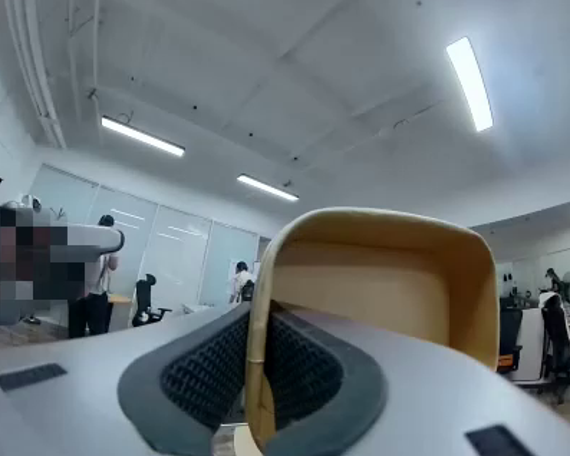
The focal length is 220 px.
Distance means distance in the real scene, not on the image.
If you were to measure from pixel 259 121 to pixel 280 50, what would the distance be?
1.347 meters

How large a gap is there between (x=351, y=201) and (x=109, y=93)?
5.066m

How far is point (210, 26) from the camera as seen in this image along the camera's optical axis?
1810 mm

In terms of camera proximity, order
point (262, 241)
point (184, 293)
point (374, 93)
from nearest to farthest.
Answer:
point (374, 93) → point (184, 293) → point (262, 241)

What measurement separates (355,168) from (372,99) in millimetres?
1828

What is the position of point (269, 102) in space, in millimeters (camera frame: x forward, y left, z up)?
(2995, 215, 1923)

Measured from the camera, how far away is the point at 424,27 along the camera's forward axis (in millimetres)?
1577

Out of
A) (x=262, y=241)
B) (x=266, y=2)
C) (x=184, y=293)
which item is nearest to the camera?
(x=266, y=2)

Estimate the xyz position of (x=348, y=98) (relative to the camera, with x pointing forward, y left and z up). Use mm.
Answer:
(2799, -960, 1860)

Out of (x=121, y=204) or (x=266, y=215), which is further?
(x=266, y=215)

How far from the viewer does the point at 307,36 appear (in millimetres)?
1947

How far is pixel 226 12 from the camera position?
65.22 inches

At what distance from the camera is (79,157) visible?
2.820 metres

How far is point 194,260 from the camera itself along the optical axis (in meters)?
4.036

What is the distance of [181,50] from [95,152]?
8.458ft

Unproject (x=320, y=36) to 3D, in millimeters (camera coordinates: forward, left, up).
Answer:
(1938, -470, 2168)

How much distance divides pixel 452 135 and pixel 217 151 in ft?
14.040

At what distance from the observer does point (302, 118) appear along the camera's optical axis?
3290mm

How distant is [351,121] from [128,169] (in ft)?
13.518

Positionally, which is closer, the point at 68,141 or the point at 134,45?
the point at 134,45

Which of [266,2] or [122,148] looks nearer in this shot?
[266,2]

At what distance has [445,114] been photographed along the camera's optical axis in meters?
2.616

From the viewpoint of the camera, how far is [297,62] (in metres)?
2.305
